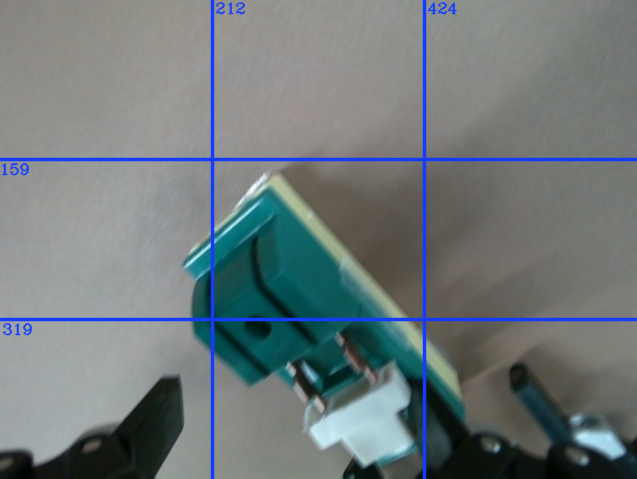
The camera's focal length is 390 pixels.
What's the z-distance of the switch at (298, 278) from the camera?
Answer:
Roughly 11.6 cm
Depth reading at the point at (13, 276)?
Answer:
Roughly 18.1 cm
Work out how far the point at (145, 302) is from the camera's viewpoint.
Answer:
Roughly 17.7 cm
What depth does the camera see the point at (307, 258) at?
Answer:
Roughly 12.6 cm
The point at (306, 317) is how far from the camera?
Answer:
Roughly 11.7 cm
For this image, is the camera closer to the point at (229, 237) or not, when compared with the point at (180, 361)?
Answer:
Yes
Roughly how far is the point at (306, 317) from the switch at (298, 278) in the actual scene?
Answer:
Roughly 1.2 cm
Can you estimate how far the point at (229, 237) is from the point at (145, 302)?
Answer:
Roughly 7.4 cm
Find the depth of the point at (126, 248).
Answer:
Roughly 16.7 cm
